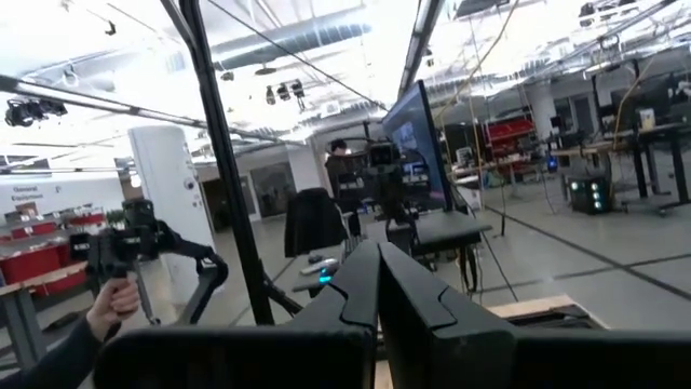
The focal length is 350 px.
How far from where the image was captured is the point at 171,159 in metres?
4.07

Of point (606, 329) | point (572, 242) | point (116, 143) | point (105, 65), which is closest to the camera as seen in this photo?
point (606, 329)

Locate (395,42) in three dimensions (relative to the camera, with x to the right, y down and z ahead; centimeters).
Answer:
(60.6, -184.8, 421.4)

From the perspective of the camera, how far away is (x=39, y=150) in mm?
4547

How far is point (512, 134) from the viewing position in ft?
17.65

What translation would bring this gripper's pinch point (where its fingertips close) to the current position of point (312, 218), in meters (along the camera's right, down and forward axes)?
(-0.303, 0.182, 3.023)

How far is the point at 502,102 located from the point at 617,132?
151.4 cm

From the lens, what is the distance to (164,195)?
13.180 feet

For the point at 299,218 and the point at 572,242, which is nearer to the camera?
the point at 299,218

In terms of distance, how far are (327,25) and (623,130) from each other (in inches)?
162.52

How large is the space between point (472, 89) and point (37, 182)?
20.045 ft

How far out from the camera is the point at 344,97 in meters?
4.86

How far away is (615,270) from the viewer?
3135 millimetres

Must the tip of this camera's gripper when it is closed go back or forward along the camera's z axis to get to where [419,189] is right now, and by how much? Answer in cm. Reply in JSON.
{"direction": "forward", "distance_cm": 59.1}

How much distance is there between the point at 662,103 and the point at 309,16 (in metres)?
4.44

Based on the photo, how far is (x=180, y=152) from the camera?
4126 millimetres

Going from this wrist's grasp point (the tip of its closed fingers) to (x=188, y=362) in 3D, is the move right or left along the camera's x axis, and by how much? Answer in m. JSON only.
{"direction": "left", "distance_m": 0.026}

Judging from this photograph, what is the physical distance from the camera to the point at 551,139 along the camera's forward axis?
17.629 ft

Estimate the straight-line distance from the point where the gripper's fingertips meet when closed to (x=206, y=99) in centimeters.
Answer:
81.7

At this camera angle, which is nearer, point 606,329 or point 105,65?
point 606,329

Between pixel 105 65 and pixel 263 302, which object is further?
pixel 105 65

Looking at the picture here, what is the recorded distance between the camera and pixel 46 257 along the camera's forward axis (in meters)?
2.59

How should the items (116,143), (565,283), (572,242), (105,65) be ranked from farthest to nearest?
(116,143) > (572,242) > (105,65) > (565,283)

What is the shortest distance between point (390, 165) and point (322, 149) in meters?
4.36

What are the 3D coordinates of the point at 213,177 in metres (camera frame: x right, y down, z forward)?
(-1.876, -0.262, 4.975)

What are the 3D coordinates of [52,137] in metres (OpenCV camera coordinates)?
(-3.631, -0.724, 4.306)

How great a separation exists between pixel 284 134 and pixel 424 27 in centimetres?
235.0
